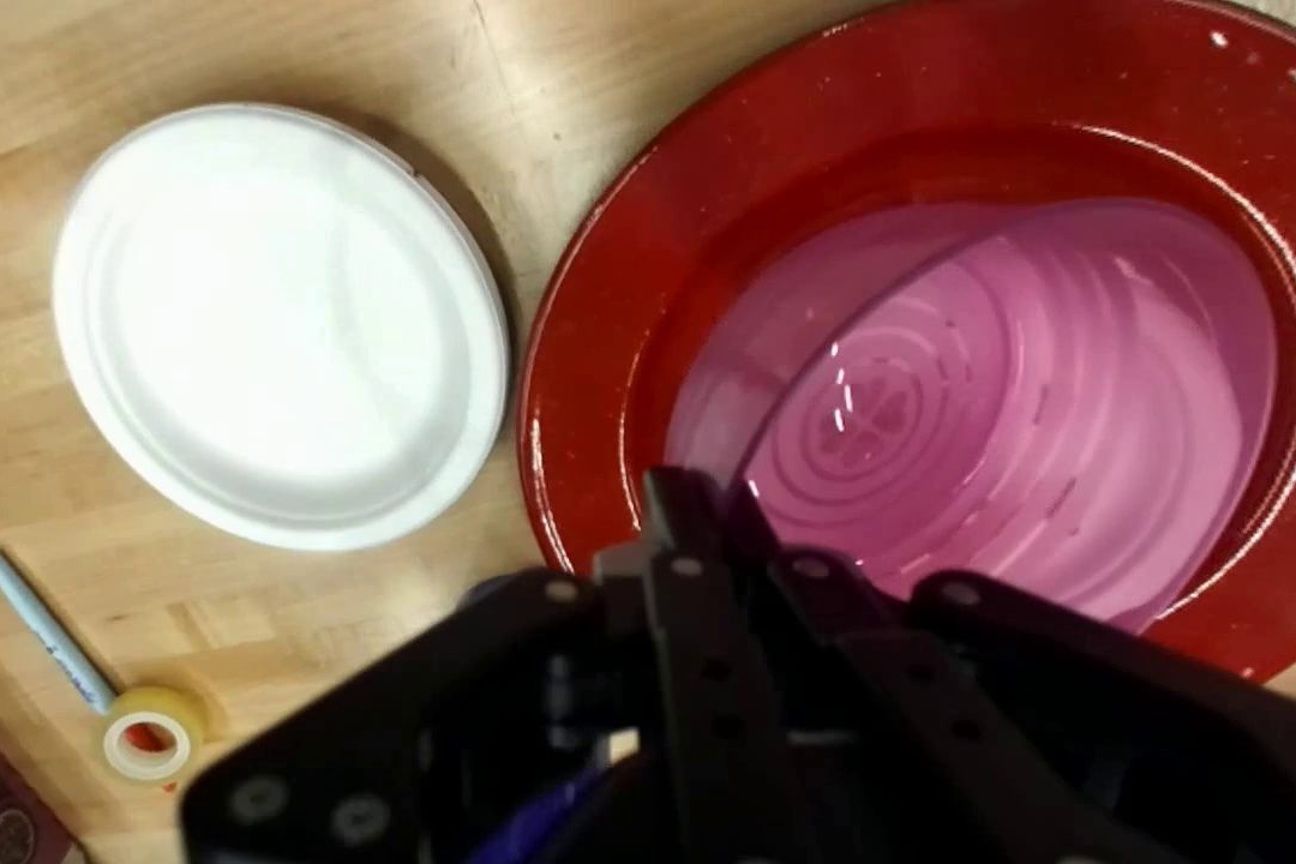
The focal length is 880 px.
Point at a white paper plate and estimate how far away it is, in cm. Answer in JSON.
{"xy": [277, 298], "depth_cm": 29.0}
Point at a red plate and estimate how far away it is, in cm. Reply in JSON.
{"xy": [976, 100], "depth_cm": 22.7}
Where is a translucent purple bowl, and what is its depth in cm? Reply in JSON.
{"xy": [976, 394], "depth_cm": 20.5}
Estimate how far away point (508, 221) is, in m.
0.273
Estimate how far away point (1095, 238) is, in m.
0.171
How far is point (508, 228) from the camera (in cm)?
27.4
